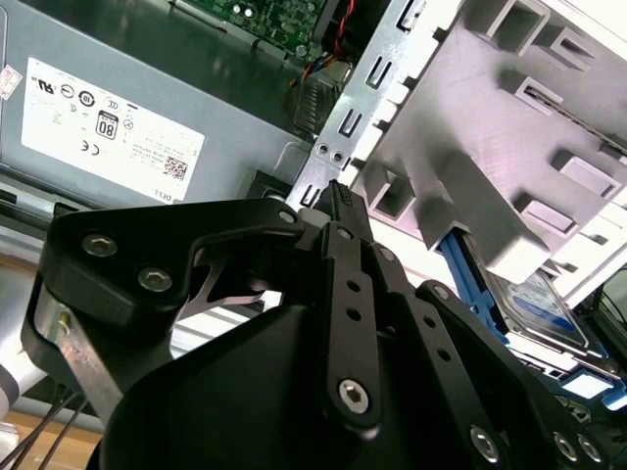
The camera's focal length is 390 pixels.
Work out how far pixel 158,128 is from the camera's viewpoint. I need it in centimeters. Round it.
17 centimeters.

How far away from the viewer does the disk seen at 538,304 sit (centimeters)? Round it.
29 centimeters.

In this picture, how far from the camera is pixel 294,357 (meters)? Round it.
0.08 meters.

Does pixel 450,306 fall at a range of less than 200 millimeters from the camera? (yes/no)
Yes.

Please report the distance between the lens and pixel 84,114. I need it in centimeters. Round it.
17 centimeters.

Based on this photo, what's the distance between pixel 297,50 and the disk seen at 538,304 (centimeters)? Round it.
26 centimeters.

